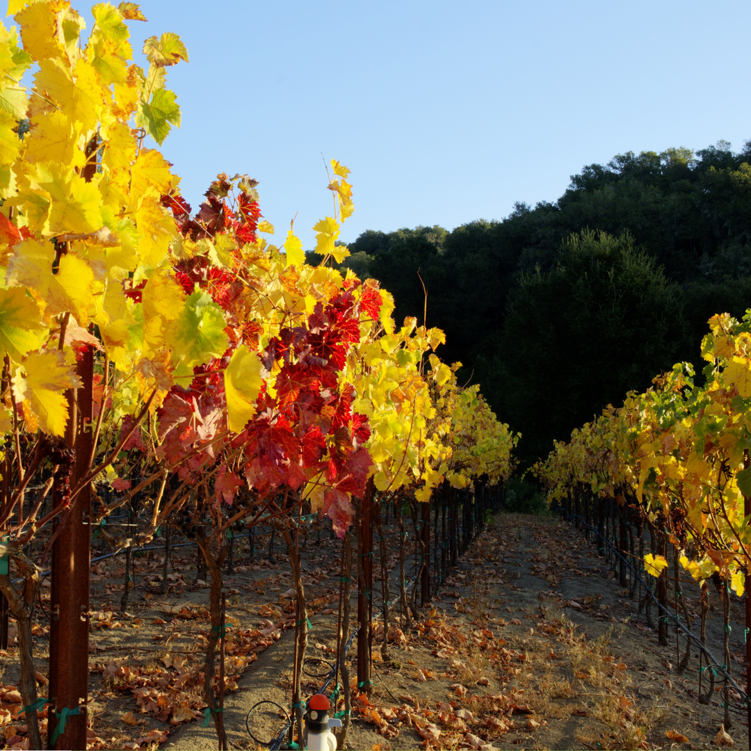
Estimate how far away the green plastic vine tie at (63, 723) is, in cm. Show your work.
Opposite edges: (80, 706), (49, 744)
Actual size ~ 11.1 cm
Size in the image = sqrt((80 - 49)**2 + (744 - 706)**2) = 49 px
Focal length ~ 670 px
Distance from the camera = focal length * actual size / size in the image = 670 * 11.1 / 49 = 151.8 cm
